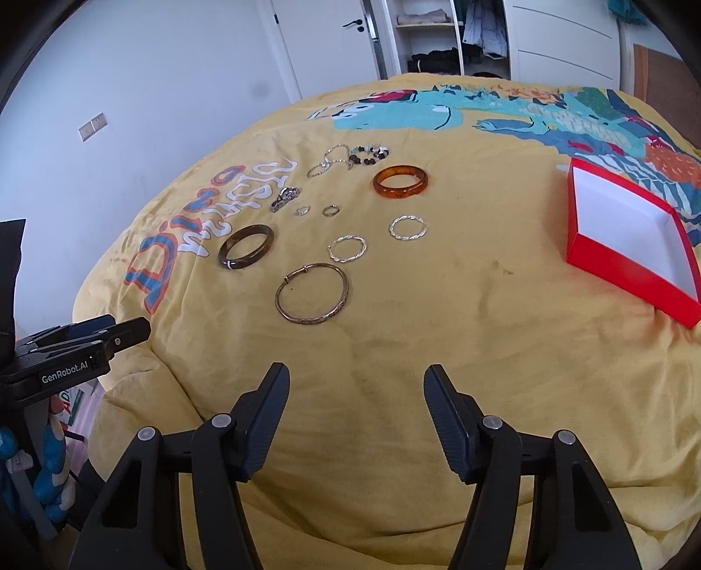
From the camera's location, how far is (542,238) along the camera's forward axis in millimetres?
231

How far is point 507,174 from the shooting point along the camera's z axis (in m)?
0.308

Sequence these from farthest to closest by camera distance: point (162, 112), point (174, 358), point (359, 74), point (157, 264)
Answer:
point (359, 74) → point (162, 112) → point (157, 264) → point (174, 358)

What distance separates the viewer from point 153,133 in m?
1.025

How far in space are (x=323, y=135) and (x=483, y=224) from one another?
44.9 centimetres

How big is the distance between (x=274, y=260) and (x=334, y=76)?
2.227 meters

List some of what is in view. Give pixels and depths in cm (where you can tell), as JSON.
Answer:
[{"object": "thin metal bangle", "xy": [312, 294]}, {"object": "yellow bedspread", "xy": [439, 332], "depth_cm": 19.7}, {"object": "red box", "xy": [630, 271]}, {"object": "amber bangle", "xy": [401, 181]}, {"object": "dark brown bangle", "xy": [246, 247]}, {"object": "chain", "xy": [327, 163]}]

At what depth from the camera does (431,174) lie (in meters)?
0.336

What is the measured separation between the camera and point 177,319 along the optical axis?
25.7 cm

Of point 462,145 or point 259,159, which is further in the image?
point 259,159

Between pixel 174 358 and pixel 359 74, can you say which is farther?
pixel 359 74

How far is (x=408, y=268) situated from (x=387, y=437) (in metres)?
0.147

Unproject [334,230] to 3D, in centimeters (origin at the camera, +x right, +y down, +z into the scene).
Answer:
(-2.5, -7.8, 29.9)

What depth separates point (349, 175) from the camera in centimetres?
38.0

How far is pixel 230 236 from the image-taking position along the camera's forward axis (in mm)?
327

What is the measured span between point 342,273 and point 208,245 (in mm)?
207

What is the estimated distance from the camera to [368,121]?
0.541 meters

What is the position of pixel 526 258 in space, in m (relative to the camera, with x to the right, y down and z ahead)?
(0.162, -0.039, 0.220)
